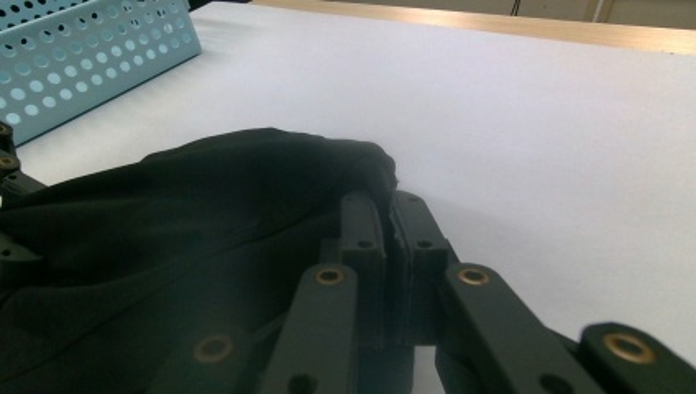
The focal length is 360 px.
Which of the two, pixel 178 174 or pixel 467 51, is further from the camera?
pixel 467 51

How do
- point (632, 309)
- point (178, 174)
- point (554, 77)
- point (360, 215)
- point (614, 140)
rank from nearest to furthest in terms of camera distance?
point (360, 215), point (632, 309), point (178, 174), point (614, 140), point (554, 77)

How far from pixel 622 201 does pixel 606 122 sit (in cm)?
7.2

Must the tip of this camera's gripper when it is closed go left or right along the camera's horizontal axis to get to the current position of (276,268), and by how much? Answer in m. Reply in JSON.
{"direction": "left", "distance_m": 0.040}

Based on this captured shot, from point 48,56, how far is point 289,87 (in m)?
0.21

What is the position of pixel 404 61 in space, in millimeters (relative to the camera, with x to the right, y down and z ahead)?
(53, -124, 328)

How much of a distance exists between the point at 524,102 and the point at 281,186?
190mm

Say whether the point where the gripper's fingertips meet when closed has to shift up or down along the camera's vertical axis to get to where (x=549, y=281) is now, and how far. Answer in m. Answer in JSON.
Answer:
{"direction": "down", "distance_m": 0.031}

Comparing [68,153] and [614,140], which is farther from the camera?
[68,153]

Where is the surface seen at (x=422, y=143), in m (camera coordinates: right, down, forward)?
(0.051, -0.036, 0.240)

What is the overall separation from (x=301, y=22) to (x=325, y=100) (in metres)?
0.21

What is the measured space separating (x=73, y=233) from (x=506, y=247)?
21.0 centimetres

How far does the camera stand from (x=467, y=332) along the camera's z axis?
0.06 metres

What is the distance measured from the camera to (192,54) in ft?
1.34

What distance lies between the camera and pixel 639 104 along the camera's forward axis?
236mm

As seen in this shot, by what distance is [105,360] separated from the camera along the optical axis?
132 mm

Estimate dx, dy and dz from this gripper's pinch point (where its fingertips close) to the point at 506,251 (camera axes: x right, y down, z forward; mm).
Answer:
(68, 20, 60)

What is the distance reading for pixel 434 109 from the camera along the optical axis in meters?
0.27

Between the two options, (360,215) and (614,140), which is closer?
(360,215)

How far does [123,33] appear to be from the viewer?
34.4 cm

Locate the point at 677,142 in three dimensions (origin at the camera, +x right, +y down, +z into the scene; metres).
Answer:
(0.192, -0.032, 0.207)

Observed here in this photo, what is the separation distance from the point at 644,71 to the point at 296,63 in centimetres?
29.0

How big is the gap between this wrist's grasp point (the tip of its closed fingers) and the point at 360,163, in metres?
0.06

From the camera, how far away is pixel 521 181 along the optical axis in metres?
0.20

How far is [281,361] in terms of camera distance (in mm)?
49

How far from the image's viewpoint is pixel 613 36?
13.61 inches

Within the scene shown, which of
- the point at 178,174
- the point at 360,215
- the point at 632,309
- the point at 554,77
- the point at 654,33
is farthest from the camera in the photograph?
the point at 654,33
